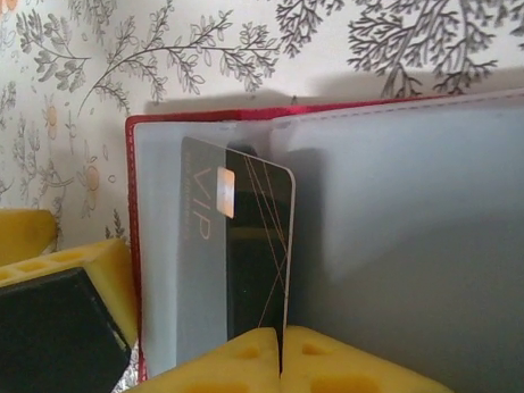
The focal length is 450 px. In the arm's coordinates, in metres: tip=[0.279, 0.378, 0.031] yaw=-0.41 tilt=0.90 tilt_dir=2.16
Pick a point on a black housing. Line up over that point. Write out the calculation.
Black housing: at (9, 361)
Where the gripper would land: (318, 334)
Error right in the picture: about -0.070 m
Error up in the picture: about -0.013 m
Picture right, in the arm's axes = (cos(yaw), sin(yaw)) = (cos(-0.41), sin(-0.41)) = (0.917, -0.399)
Picture up, in the arm's axes = (-sin(yaw), cos(yaw)) = (0.399, 0.917)
Move = error right * picture right + error up * picture up = -0.070 * (0.917, -0.399) + (-0.013) * (0.399, 0.917) = (-0.069, 0.016) m
Goal = tip + move = (0.279, 0.378) + (-0.069, 0.016) = (0.210, 0.394) m
Distance to move = sqrt((-0.069)^2 + 0.016^2) = 0.071 m
Already lined up (within 0.02 m)? 0.071 >= 0.02, so no
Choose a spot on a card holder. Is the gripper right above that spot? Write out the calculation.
Card holder: at (430, 205)
Where the gripper would land: (318, 334)
Error right in the picture: about 0.028 m
Error up in the picture: about 0.031 m
Picture right, in the arm's axes = (cos(yaw), sin(yaw)) = (cos(-0.41), sin(-0.41)) = (0.917, -0.399)
Picture up, in the arm's axes = (-sin(yaw), cos(yaw)) = (0.399, 0.917)
Move = error right * picture right + error up * picture up = 0.028 * (0.917, -0.399) + 0.031 * (0.399, 0.917) = (0.038, 0.017) m
Goal = tip + move = (0.279, 0.378) + (0.038, 0.017) = (0.317, 0.395) m
Distance to move = sqrt(0.038^2 + 0.017^2) = 0.042 m
Lined up (within 0.02 m)? 0.042 >= 0.02, so no
